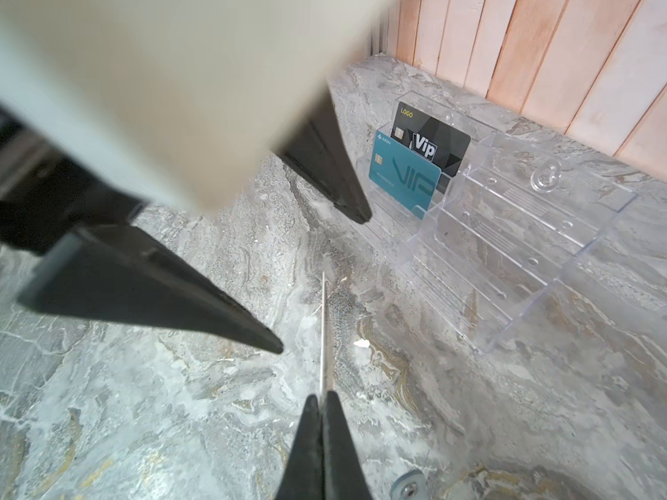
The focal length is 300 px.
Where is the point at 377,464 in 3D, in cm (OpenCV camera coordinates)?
(2.8, 13.3, 20.3)

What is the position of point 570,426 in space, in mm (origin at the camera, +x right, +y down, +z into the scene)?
(158, 110, 210)

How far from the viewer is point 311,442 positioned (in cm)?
7.3

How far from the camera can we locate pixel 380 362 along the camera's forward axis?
0.24 metres

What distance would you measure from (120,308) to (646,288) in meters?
0.37

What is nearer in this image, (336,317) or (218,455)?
(218,455)

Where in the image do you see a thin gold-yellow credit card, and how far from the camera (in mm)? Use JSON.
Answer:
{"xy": [322, 329], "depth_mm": 255}

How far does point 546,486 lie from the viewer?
193 millimetres

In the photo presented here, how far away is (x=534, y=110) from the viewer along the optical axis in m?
0.46

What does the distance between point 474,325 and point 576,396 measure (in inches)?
2.91

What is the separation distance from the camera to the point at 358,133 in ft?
1.47

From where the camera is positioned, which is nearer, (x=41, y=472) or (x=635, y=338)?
(x=41, y=472)

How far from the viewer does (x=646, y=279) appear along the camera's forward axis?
27.1 centimetres

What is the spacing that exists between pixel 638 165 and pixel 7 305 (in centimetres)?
74.9

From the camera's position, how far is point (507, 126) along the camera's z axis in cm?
42.4

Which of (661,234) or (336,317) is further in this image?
(661,234)

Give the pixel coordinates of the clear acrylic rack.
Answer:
(512,236)

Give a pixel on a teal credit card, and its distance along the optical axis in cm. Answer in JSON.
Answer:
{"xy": [404, 177], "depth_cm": 29.6}

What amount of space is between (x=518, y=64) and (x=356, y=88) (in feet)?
0.83

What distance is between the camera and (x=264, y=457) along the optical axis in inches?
8.23
